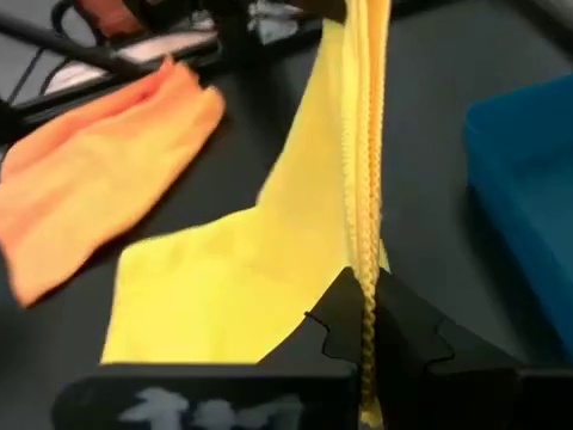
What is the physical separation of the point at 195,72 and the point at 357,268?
459 mm

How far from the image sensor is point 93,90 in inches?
19.63

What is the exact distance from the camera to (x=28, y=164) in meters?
0.47

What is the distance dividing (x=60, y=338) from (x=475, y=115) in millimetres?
379

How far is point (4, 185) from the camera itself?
45.1 cm

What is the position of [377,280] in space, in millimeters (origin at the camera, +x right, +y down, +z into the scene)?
(23, 16, 93)

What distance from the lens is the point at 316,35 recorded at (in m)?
0.49

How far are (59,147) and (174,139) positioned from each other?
5.83 inches

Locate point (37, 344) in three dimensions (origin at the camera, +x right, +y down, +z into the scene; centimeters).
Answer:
(-20.6, 10.8, 34.0)

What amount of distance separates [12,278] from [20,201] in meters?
0.09

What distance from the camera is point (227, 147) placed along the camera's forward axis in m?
0.42

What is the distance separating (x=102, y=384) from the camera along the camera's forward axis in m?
0.04

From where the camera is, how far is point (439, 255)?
0.925 ft

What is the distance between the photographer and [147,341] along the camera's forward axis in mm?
304

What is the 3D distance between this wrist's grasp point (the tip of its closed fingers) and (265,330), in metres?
0.19

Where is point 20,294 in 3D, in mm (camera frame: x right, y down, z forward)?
(-240, 72, 373)

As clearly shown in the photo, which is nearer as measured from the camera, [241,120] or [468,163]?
[468,163]

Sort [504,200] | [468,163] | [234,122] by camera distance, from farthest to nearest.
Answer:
[234,122] → [468,163] → [504,200]

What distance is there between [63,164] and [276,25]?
304mm

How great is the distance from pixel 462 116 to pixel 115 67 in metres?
0.40

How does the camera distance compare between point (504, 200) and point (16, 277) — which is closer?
point (504, 200)

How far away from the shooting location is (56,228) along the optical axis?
15.74 inches

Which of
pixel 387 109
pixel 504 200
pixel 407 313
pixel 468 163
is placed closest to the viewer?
pixel 407 313

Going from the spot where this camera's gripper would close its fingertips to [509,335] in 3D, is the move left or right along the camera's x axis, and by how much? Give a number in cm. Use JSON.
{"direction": "right", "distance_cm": 12.3}

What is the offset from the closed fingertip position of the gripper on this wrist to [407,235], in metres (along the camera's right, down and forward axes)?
(0.075, -0.003, 0.192)

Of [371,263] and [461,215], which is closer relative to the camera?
[371,263]

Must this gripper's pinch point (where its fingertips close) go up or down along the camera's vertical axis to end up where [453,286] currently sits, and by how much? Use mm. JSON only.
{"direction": "down", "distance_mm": 32}
